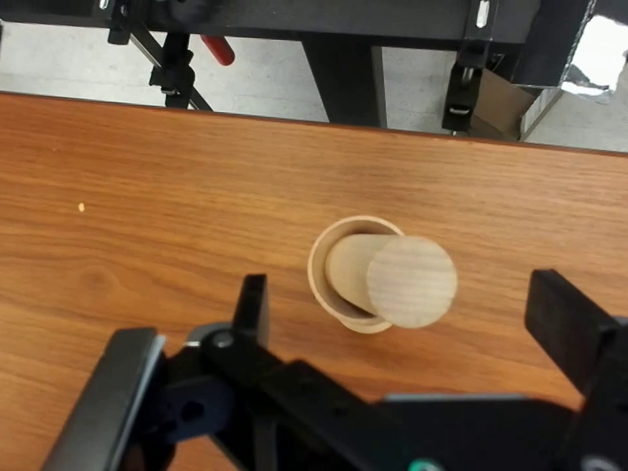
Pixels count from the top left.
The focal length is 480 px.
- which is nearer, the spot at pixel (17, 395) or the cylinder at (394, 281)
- The cylinder at (394, 281)
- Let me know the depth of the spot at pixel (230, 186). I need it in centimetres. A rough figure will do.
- 30 cm
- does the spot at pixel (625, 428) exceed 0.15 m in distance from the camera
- No
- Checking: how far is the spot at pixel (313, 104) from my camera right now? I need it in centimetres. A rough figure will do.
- 112 cm
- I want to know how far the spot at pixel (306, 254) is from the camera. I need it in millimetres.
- 279 mm
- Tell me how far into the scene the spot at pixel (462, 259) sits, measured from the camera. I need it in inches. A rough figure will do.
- 10 in
